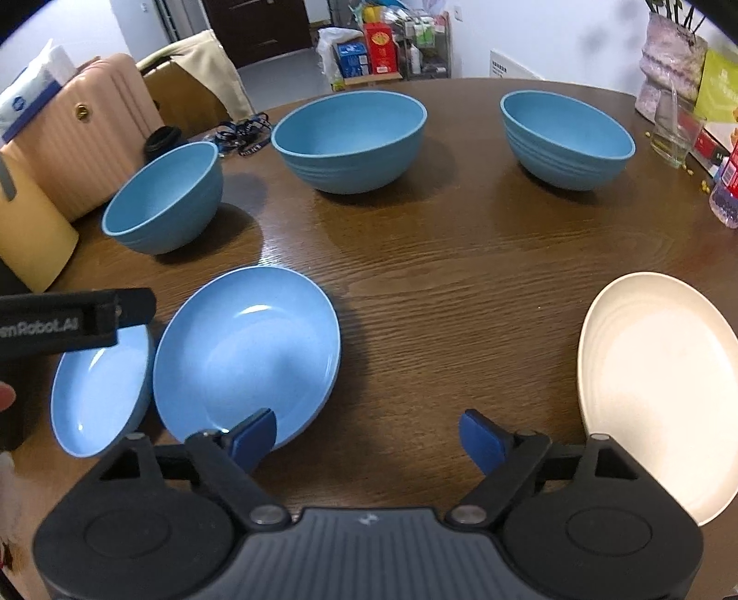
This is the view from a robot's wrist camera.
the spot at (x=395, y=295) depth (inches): 10.1
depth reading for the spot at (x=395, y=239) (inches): 11.2
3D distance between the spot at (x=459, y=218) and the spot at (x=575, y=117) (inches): 8.6
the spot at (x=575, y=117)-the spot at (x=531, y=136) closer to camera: spot at (x=531, y=136)
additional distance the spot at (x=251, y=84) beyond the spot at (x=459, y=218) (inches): 95.7
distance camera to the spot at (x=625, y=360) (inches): 7.8
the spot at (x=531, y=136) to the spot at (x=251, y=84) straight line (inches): 146.4
